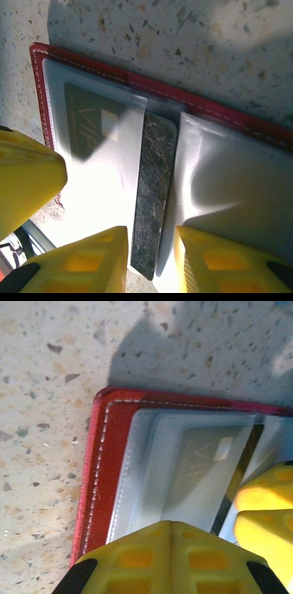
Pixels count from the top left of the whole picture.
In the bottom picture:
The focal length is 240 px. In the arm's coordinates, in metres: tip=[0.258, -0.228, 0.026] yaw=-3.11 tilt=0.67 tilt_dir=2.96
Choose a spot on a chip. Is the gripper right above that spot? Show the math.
Chip: pixel (224, 448)
Going straight down, the gripper lands at: (156, 517)
Offset right in the picture ≈ 0.040 m
Offset up in the picture ≈ 0.018 m
Picture right, in the arm's axes = (cos(yaw), sin(yaw)) = (cos(-3.11), sin(-3.11)) = (-1.000, -0.032)
Picture up, in the arm's axes = (-sin(yaw), cos(yaw)) = (0.032, -1.000)
Move = offset right × picture right + offset up × picture up = 0.040 × (-1.000, -0.032) + 0.018 × (0.032, -1.000) = (-0.039, -0.019) m
Goal = tip + move = (0.258, -0.228) + (-0.039, -0.019) = (0.219, -0.247) m
Length of the move = √((-0.039)² + (-0.019)²) = 0.043 m
Lined up (within 0.02 m)? 0.043 ≥ 0.02, so no
